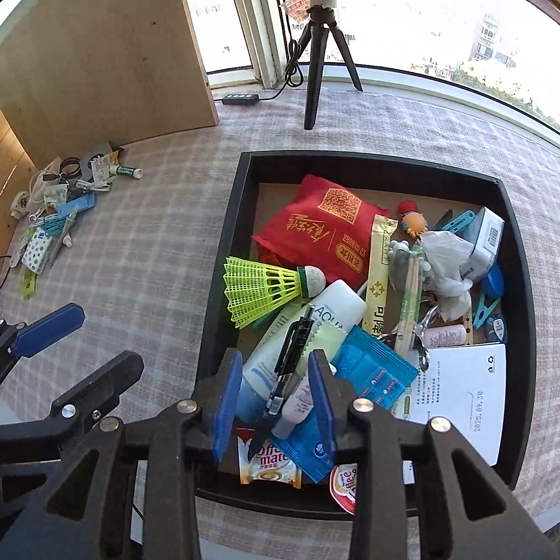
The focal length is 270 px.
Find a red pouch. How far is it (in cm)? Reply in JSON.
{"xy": [322, 230], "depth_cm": 22.4}
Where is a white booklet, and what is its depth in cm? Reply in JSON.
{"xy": [461, 387], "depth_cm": 17.2}
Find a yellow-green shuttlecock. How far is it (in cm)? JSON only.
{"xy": [257, 288], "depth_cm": 20.2}
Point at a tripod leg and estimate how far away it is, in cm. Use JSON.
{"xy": [353, 70], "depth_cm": 30.0}
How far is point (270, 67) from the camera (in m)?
0.34
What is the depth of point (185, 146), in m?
0.36
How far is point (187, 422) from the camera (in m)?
0.07
